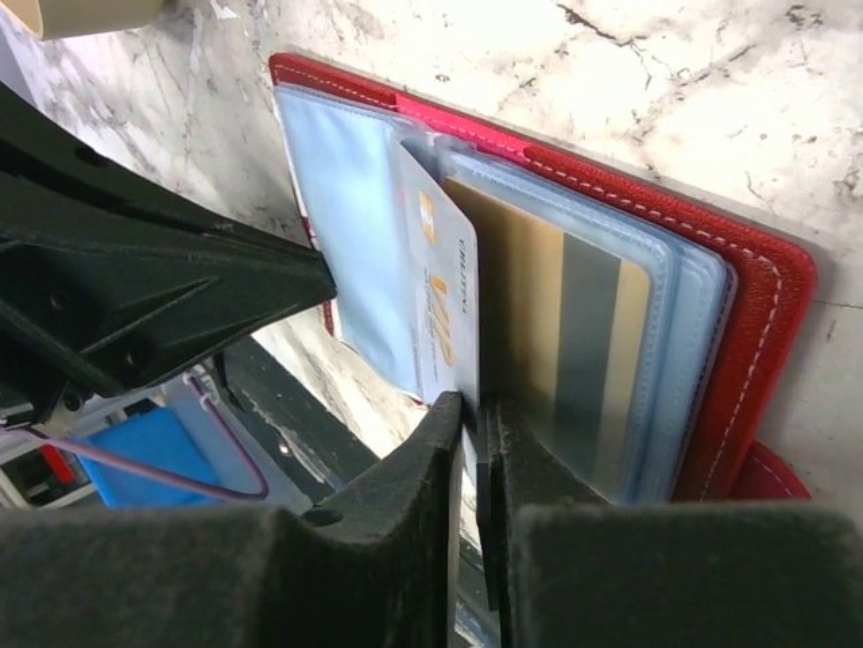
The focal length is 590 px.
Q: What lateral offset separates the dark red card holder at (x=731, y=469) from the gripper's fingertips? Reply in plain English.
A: 49 millimeters to the right to line up with the dark red card holder.
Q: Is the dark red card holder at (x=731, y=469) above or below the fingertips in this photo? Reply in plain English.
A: The dark red card holder at (x=731, y=469) appears below the fingertips in the photo.
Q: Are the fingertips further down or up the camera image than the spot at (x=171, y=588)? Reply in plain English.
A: In the camera image, the fingertips appear further up.
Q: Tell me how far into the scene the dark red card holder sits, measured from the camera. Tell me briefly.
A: The depth is 109 millimeters.
